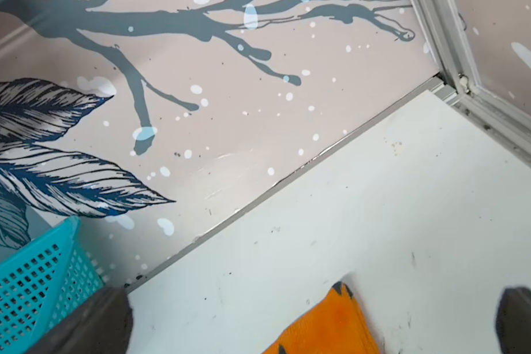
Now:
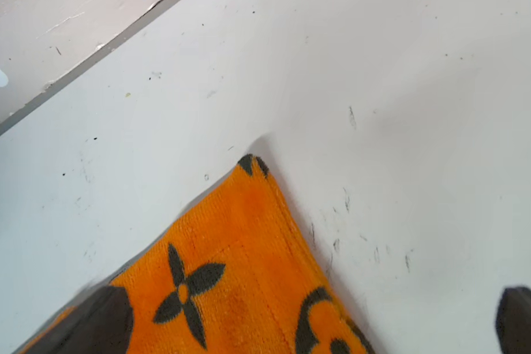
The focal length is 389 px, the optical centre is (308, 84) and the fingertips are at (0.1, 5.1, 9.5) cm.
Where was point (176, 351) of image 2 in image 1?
out of view
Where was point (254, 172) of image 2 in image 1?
[342, 294]
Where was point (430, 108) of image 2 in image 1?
[470, 255]
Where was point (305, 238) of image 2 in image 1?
[378, 346]
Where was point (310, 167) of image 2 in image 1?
[383, 295]
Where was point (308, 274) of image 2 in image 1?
out of view
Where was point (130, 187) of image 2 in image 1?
[253, 308]
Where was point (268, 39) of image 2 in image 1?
[356, 206]
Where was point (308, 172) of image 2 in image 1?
[381, 299]
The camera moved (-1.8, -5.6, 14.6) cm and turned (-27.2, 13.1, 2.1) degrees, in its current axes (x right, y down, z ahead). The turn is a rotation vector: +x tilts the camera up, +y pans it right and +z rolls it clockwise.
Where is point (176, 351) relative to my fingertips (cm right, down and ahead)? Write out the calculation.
Match in image 1: out of view, so can't triangulate
Estimated depth ≈ 22.8 cm
Right of the camera ≈ -7.7 cm
Down from the camera ≈ 14.6 cm
From the fingertips = (right, down, depth) - fingertips = (-7.7, 14.6, 22.8) - (0.1, 5.1, 9.5) = (-7.8, 9.5, 13.3) cm
Would closing now pinch that exact spot? no
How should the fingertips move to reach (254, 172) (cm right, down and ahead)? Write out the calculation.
Match in image 1: (342, 294)
Lens distortion: small, but non-square pixels can throw off triangulation
Estimated depth ≈ 25.9 cm
Right of the camera ≈ -3.6 cm
Down from the camera ≈ 5.5 cm
From the fingertips = (right, down, depth) - fingertips = (-3.6, 5.5, 25.9) - (0.1, 5.1, 9.5) = (-3.7, 0.4, 16.4) cm
Would closing now pinch that exact spot? no
